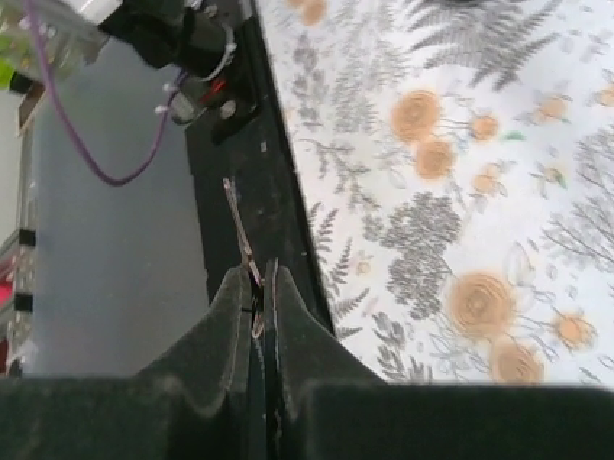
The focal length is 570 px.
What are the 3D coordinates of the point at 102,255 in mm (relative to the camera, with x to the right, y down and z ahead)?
(-255, 31, 693)

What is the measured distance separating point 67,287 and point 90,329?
0.10 meters

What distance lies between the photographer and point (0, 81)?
40.77 inches

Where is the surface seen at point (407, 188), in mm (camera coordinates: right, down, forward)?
(70, -30, 408)

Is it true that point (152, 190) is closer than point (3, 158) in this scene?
Yes

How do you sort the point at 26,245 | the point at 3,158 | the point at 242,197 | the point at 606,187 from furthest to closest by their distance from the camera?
the point at 3,158 > the point at 26,245 > the point at 242,197 > the point at 606,187

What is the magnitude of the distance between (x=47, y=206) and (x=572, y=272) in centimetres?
76.5

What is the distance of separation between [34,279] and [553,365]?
736mm

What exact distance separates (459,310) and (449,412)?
1.111 feet

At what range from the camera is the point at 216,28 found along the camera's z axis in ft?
1.85

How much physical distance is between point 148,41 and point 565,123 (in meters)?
0.36

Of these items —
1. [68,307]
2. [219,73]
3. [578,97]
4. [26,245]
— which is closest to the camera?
[578,97]

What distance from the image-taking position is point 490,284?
1.153 feet

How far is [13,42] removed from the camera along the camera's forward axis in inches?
33.84

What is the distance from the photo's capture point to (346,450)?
3.3 centimetres

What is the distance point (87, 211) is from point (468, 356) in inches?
22.49

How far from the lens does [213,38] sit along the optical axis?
0.56 m

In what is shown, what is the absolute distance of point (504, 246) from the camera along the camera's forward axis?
1.149 ft

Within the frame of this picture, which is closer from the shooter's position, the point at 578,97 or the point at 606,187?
the point at 606,187

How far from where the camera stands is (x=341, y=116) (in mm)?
467

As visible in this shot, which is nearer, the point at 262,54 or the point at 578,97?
the point at 578,97

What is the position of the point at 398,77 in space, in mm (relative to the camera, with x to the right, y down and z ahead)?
(70, -117, 436)

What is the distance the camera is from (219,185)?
558 mm
